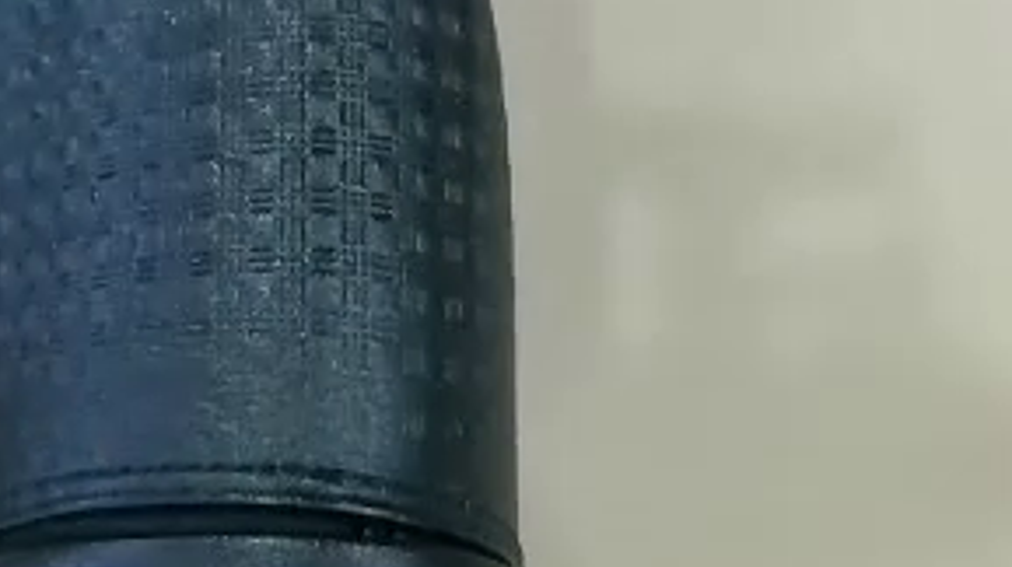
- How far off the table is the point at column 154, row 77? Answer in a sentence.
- Its height is 0.195 m.
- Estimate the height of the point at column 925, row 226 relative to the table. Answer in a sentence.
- It's 0.000 m up.
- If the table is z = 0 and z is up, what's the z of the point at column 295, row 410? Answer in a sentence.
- It's 0.201 m up.
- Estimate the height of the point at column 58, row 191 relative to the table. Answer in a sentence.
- It's 0.197 m up.
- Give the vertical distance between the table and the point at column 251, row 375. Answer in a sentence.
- It's 0.201 m up.
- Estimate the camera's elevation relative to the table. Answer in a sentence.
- It's 0.310 m up.
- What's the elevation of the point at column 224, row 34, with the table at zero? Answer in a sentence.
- It's 0.194 m up.
